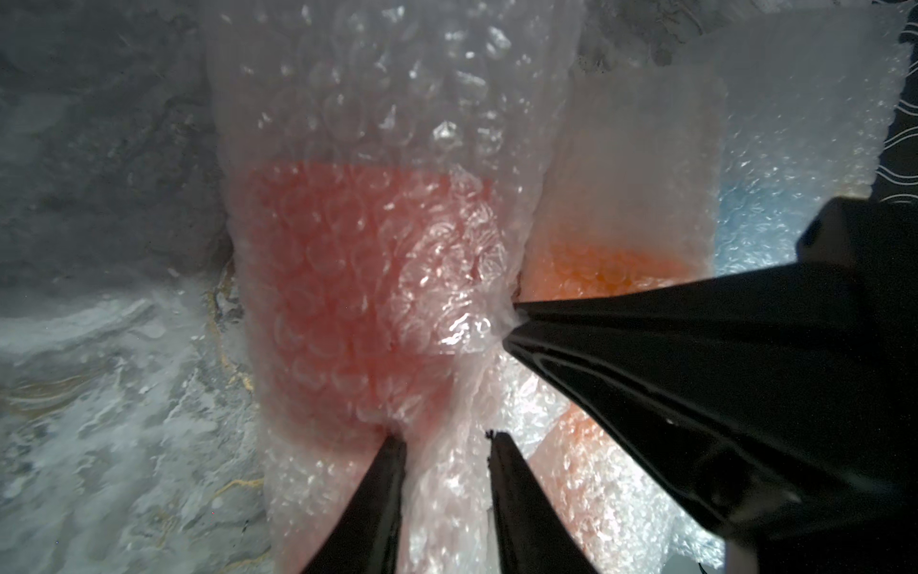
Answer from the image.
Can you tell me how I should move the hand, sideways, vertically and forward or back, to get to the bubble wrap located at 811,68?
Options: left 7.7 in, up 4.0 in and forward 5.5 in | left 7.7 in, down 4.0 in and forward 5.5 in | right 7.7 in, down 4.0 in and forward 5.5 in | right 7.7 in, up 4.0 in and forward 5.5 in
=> right 7.7 in, up 4.0 in and forward 5.5 in
